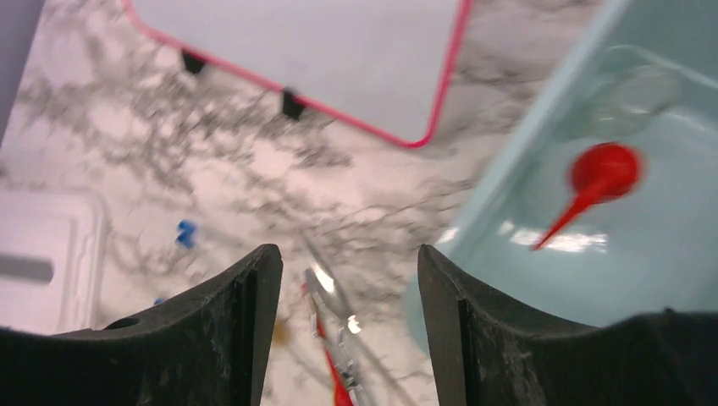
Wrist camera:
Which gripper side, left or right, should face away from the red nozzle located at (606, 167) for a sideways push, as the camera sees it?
left
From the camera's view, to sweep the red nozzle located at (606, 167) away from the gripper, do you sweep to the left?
no
